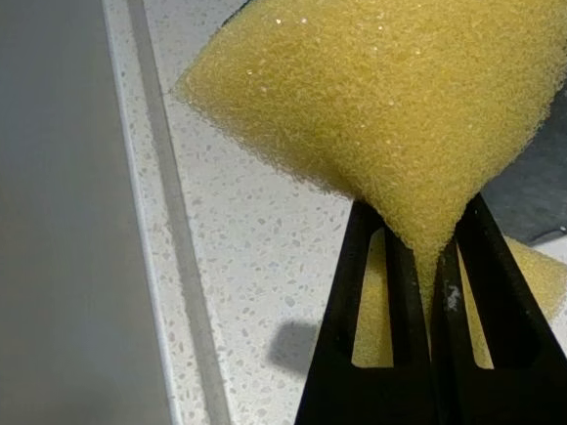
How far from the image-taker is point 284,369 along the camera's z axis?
13.03 inches

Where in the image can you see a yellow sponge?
(402, 73)

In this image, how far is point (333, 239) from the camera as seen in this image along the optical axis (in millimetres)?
358

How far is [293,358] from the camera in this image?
33.3 cm

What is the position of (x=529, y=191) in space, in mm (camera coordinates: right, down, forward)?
(235, -20, 580)

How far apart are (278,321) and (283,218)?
0.060 m

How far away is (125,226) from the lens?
31.3cm

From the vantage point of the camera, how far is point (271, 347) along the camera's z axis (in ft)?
1.106

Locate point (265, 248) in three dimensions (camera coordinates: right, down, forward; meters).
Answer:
(-0.008, 0.020, 0.361)

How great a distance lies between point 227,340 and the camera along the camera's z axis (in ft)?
1.125

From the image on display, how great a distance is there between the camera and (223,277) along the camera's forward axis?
1.176 feet

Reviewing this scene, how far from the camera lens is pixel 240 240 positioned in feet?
1.200

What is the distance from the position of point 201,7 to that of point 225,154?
12.4 centimetres
